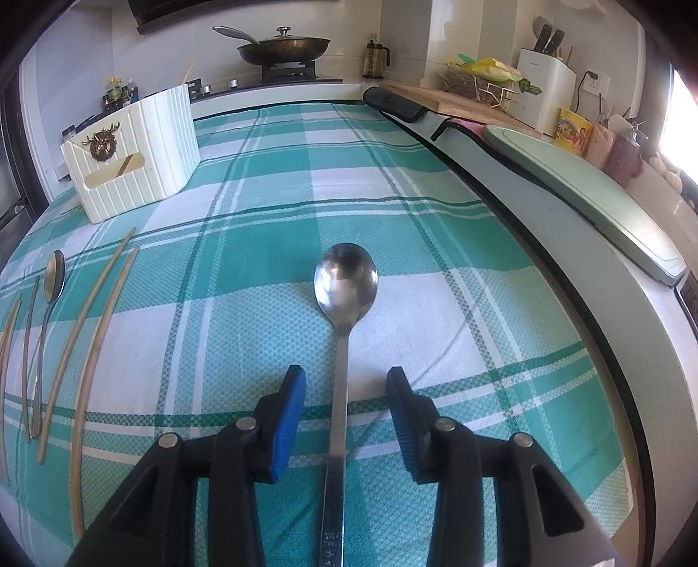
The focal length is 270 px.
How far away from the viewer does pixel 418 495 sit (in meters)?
0.090

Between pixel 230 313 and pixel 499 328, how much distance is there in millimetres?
163

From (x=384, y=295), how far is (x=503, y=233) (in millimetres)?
146

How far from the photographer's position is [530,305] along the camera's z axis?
15.7 centimetres

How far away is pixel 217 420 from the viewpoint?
0.357ft

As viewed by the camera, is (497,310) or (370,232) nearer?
(497,310)

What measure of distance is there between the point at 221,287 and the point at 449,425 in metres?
0.151

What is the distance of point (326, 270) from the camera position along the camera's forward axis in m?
0.148

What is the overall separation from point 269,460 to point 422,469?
42 mm

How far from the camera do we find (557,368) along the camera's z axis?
0.126 metres

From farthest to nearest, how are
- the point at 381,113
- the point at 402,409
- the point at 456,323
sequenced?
the point at 381,113
the point at 456,323
the point at 402,409

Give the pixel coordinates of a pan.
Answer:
[284,48]

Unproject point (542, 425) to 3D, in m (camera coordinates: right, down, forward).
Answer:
(0.107, 0.067, 0.104)

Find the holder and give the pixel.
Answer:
[135, 153]

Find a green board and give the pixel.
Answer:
[589,192]

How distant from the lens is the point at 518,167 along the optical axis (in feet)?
0.571

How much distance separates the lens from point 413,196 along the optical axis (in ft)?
0.786

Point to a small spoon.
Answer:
(53,284)

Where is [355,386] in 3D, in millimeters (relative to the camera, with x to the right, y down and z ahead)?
(5, 40, 124)

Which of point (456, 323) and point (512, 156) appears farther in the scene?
point (512, 156)

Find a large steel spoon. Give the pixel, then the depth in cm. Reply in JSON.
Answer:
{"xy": [345, 297], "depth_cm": 14.5}

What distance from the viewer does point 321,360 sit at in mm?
132

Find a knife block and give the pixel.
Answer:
(545, 87)
